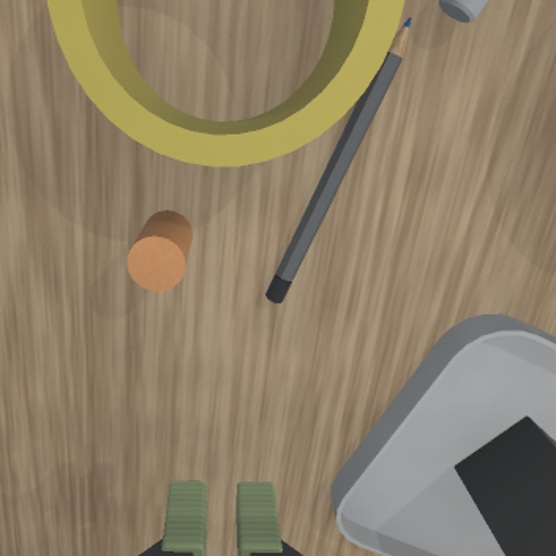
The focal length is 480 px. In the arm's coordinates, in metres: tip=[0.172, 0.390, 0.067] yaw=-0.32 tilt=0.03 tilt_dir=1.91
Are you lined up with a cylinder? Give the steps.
Cylinder: pixel (160, 251)
Going straight down, the gripper lands at: (224, 331)
Error right in the image ≈ -0.022 m
Error up in the image ≈ 0.050 m
Image right, in the arm's axes = (cos(yaw), sin(yaw)) = (cos(-0.32), sin(-0.32)) = (0.949, -0.315)
Image up, in the arm's axes = (-sin(yaw), cos(yaw)) = (0.315, 0.949)
Move = error right * image right + error up * image up = -0.022 * (0.949, -0.315) + 0.050 * (0.315, 0.949) = (-0.005, 0.054) m
Goal = tip + move = (0.172, 0.390) + (-0.005, 0.054) = (0.167, 0.444) m
Length of the move = sqrt((-0.005)^2 + 0.054^2) = 0.054 m
Lined up (within 0.02 m)? 0.054 >= 0.02, so no
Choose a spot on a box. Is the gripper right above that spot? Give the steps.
Box: pixel (547, 499)
Going straight down, the gripper lands at: (224, 331)
Error right in the image ≈ 0.131 m
Error up in the image ≈ -0.054 m
Image right, in the arm's axes = (cos(yaw), sin(yaw)) = (cos(-0.32), sin(-0.32)) = (0.949, -0.315)
Image up, in the arm's axes = (-sin(yaw), cos(yaw)) = (0.315, 0.949)
Move = error right * image right + error up * image up = 0.131 * (0.949, -0.315) + (-0.054) * (0.315, 0.949) = (0.107, -0.093) m
Goal = tip + move = (0.172, 0.390) + (0.107, -0.093) = (0.279, 0.297) m
Length of the move = sqrt(0.107^2 + (-0.093)^2) = 0.142 m
Lined up (within 0.02 m)? 0.142 >= 0.02, so no
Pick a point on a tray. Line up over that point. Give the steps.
Tray: pixel (495, 397)
Going straight down, the gripper lands at: (224, 331)
Error right in the image ≈ 0.125 m
Error up in the image ≈ -0.032 m
Image right, in the arm's axes = (cos(yaw), sin(yaw)) = (cos(-0.32), sin(-0.32)) = (0.949, -0.315)
Image up, in the arm's axes = (-sin(yaw), cos(yaw)) = (0.315, 0.949)
Move = error right * image right + error up * image up = 0.125 * (0.949, -0.315) + (-0.032) * (0.315, 0.949) = (0.109, -0.070) m
Goal = tip + move = (0.172, 0.390) + (0.109, -0.070) = (0.281, 0.320) m
Length of the move = sqrt(0.109^2 + (-0.070)^2) = 0.130 m
Lined up before moving (within 0.02 m)? 0.130 >= 0.02, so no
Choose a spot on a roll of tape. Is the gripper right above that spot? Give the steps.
Roll of tape: pixel (101, 68)
Going straight down, the gripper lands at: (224, 331)
Error right in the image ≈ -0.033 m
Error up in the image ≈ 0.108 m
Image right, in the arm's axes = (cos(yaw), sin(yaw)) = (cos(-0.32), sin(-0.32)) = (0.949, -0.315)
Image up, in the arm's axes = (-sin(yaw), cos(yaw)) = (0.315, 0.949)
Move = error right * image right + error up * image up = -0.033 * (0.949, -0.315) + 0.108 * (0.315, 0.949) = (0.003, 0.113) m
Goal = tip + move = (0.172, 0.390) + (0.003, 0.113) = (0.175, 0.503) m
Length of the move = sqrt(0.003^2 + 0.113^2) = 0.113 m
Lined up (within 0.02 m)? 0.113 >= 0.02, so no
